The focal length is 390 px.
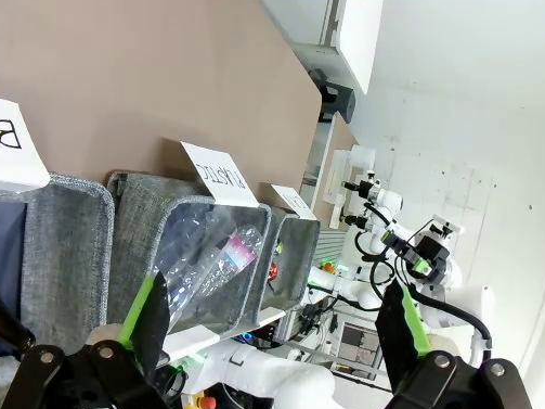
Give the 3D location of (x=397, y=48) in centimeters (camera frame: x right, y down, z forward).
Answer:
(104.8, -127.9, 297.7)

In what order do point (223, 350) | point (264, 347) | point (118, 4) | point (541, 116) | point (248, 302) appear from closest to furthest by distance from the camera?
point (118, 4) → point (248, 302) → point (223, 350) → point (264, 347) → point (541, 116)

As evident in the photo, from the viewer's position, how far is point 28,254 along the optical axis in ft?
1.10

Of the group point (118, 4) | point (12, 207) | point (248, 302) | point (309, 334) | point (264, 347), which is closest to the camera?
point (12, 207)

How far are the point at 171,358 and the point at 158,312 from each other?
15.76 inches

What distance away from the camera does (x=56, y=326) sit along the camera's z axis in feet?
1.14

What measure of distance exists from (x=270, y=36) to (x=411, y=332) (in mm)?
694

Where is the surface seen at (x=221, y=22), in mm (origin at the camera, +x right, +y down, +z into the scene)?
(-75, -277, 552)

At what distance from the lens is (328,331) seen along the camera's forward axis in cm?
274.1

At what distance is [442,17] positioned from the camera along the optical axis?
2.38m

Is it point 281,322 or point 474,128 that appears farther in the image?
point 474,128

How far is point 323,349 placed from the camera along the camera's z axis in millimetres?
2680

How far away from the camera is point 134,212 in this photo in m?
0.41

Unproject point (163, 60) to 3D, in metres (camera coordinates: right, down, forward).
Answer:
(-0.138, -0.183, 0.463)

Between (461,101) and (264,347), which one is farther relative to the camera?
(461,101)

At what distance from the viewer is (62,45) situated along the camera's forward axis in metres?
0.32

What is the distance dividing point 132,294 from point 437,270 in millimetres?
637

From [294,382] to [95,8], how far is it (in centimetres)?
81.7

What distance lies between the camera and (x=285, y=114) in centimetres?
86.4

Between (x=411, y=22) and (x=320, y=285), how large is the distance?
1994 millimetres

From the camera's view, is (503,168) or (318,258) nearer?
(318,258)

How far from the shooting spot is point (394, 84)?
140.98 inches

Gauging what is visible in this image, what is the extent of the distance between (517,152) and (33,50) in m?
3.81
